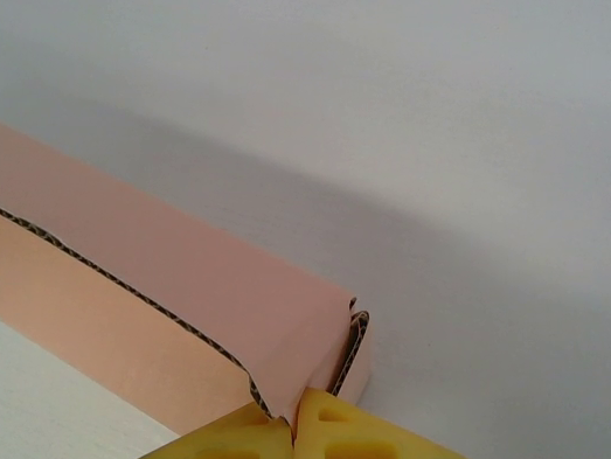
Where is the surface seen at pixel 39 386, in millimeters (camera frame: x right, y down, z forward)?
(-122, 72, 200)

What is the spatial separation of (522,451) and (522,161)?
13.0 centimetres

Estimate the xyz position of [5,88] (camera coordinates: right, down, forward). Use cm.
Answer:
(-18.8, -8.9, 27.9)

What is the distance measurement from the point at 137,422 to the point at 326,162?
15.0 centimetres

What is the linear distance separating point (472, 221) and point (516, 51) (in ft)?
0.347

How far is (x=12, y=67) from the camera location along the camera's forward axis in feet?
0.939

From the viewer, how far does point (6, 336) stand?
211mm

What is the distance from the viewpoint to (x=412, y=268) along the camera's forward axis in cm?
20.7

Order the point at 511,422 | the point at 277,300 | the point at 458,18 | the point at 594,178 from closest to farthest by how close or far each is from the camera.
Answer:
1. the point at 277,300
2. the point at 511,422
3. the point at 594,178
4. the point at 458,18

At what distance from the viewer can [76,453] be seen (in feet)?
0.611

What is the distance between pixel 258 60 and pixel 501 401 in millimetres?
215

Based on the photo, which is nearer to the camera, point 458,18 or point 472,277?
point 472,277

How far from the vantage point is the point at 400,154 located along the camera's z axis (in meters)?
0.232

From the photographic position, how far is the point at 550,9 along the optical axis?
0.262 m

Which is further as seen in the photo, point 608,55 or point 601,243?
point 608,55

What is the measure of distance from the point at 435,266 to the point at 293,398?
139 mm

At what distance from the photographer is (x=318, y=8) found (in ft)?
0.918

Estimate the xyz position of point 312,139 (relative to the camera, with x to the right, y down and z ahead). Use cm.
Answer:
(0.3, -4.7, 24.1)

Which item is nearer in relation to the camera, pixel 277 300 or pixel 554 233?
pixel 277 300

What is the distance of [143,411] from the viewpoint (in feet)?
0.625

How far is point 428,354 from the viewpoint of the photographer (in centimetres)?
19.1

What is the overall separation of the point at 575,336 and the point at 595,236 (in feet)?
0.156

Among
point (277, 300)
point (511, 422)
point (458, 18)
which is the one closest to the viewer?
point (277, 300)
